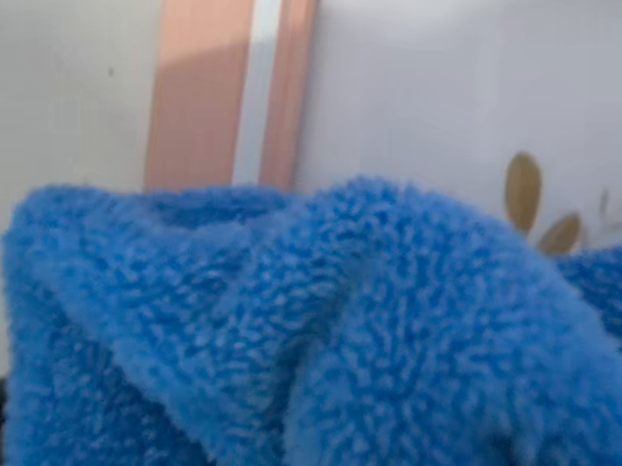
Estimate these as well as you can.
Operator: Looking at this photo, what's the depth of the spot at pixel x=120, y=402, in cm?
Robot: The camera is 9 cm from the spot at pixel x=120, y=402.
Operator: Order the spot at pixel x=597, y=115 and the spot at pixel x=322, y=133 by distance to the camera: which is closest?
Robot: The spot at pixel x=597, y=115 is closest.
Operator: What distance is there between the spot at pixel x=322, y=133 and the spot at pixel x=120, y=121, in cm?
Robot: Approximately 5 cm.
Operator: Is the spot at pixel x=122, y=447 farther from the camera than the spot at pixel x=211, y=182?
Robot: no
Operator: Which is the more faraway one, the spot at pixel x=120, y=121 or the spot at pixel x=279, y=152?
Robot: The more distant is the spot at pixel x=120, y=121.
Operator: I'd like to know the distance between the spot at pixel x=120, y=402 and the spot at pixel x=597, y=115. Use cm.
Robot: 8 cm
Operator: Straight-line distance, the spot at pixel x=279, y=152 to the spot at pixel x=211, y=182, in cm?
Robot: Estimated: 2 cm.
